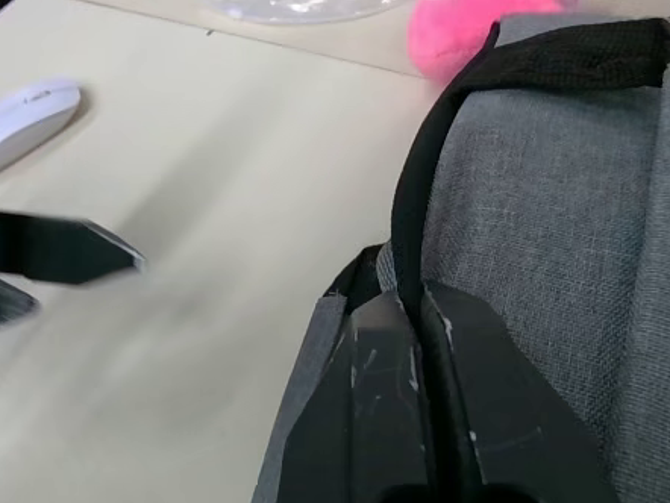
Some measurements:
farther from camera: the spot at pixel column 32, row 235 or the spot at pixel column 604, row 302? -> spot at pixel column 32, row 235
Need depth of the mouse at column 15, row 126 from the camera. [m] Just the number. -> 0.439
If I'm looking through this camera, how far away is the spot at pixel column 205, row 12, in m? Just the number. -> 0.469
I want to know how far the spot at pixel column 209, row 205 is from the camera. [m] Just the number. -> 0.337
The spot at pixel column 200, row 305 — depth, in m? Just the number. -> 0.295
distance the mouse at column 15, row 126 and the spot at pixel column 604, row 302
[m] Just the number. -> 0.448
